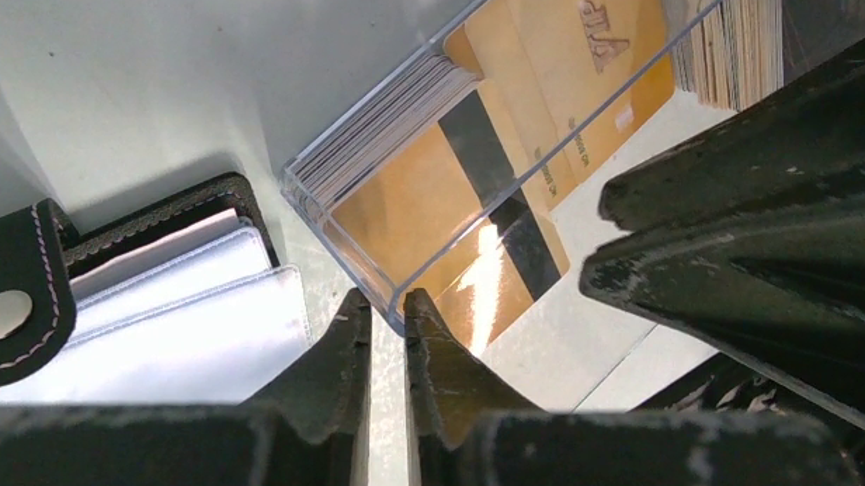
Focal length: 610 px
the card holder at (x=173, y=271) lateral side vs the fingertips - Left
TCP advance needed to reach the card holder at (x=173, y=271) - 0.7 cm
